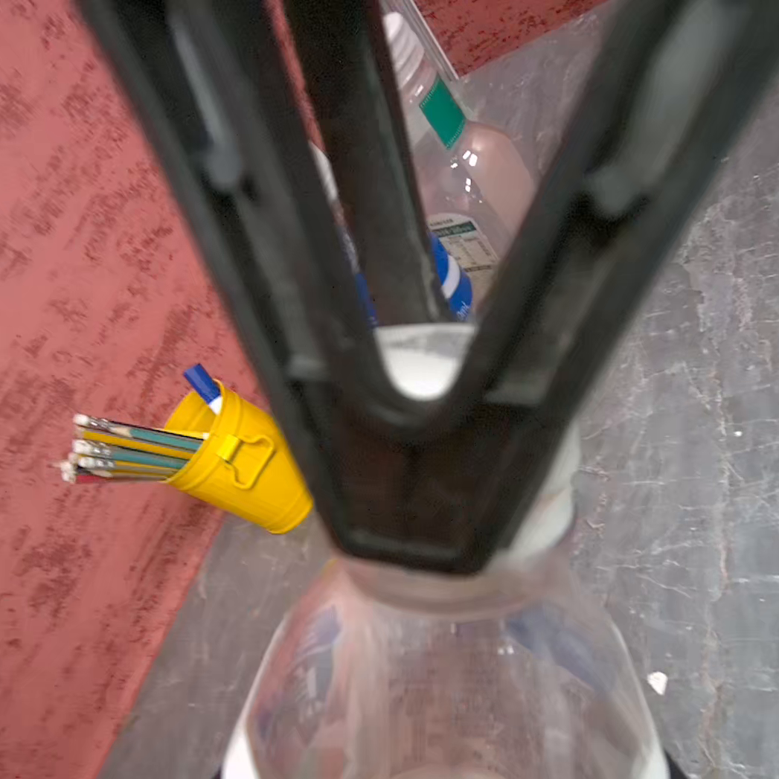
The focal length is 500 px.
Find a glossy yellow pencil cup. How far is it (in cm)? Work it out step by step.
Location: (244, 475)
Edge pixels: (170, 416), (309, 512)
Size in pixels = √((309 - 170)² + (512 - 416)²) = 169 px
Actual size ≈ 14.7 cm
Distance = focal length × actual size / size in pixels = 500 × 14.7 / 169 = 43.5 cm
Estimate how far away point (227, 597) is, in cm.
48.4
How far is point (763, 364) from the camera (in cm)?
27.5
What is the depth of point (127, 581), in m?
0.53
